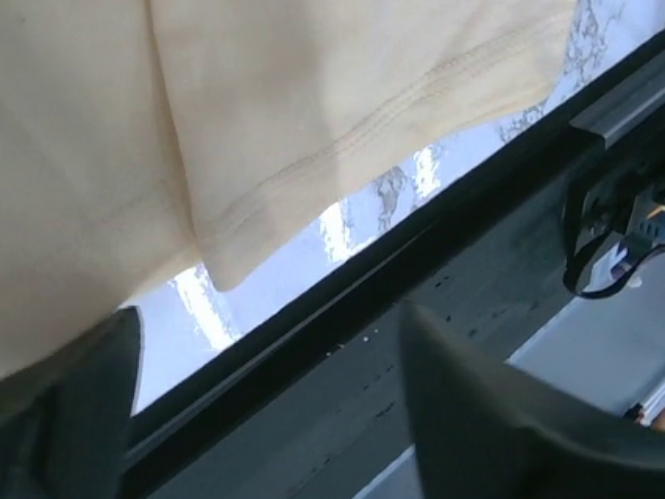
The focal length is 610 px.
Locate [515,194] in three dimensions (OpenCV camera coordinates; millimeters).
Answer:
(82, -25, 283)

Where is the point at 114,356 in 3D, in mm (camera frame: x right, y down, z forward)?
(-44, 22, 121)

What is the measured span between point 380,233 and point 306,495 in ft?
0.440

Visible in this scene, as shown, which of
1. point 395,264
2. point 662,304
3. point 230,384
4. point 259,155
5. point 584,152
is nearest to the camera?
point 259,155

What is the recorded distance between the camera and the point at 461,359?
0.361ft

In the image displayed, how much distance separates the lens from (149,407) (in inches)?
7.70

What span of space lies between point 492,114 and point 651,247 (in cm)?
22.7

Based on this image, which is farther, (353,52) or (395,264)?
(395,264)

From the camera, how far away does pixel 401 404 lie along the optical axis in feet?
0.977

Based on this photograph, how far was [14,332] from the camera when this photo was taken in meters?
0.144

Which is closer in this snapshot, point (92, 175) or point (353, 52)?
point (92, 175)

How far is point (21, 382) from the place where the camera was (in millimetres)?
93

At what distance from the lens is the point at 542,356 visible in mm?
403

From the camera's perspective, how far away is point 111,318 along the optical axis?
0.441ft

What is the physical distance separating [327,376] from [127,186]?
12.9cm

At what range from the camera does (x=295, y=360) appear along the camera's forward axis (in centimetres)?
23.3

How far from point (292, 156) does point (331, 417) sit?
138 mm

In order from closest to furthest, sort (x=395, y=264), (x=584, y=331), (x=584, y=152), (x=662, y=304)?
1. (x=395, y=264)
2. (x=584, y=152)
3. (x=584, y=331)
4. (x=662, y=304)

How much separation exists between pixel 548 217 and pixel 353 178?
15.6 centimetres

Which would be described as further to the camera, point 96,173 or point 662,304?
point 662,304

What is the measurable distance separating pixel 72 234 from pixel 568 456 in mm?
118

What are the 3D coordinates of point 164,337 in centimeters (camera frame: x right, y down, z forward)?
(-5.0, 2.6, 17.9)

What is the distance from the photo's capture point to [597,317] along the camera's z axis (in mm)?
446
